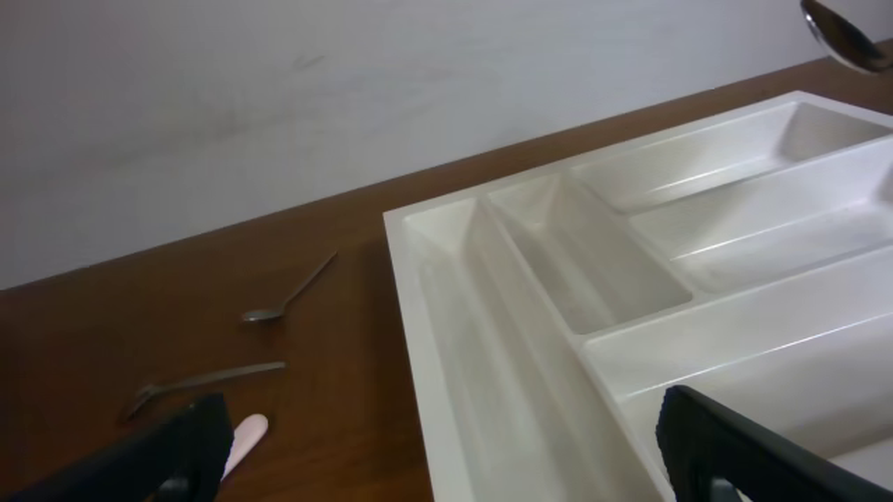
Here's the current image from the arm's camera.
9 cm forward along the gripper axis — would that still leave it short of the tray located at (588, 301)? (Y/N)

Y.

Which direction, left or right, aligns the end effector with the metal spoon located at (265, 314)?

Left.

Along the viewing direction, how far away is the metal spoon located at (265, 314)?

Approx. 42.1 cm.

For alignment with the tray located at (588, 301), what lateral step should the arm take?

Right: 10.8 cm.

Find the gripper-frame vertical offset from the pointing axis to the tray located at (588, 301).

Down: 11.6 cm.

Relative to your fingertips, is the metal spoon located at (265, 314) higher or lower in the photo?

Higher.

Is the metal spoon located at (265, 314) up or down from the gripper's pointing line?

Down.

